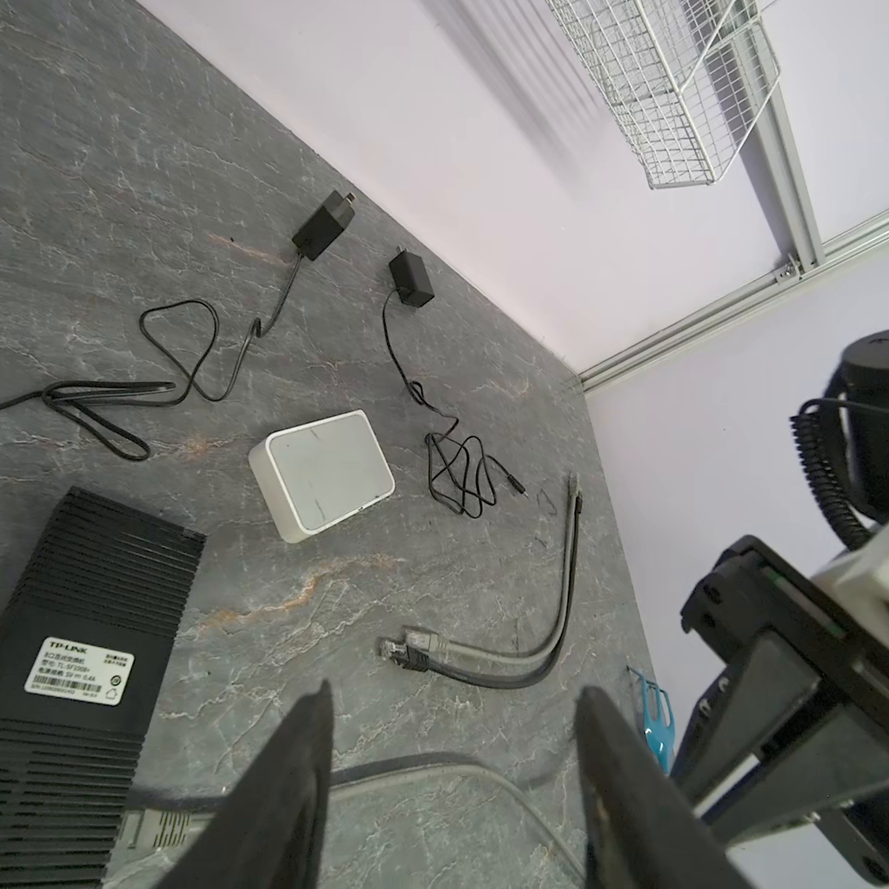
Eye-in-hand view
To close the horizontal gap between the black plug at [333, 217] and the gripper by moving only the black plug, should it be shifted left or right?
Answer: right
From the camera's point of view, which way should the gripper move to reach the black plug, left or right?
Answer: left
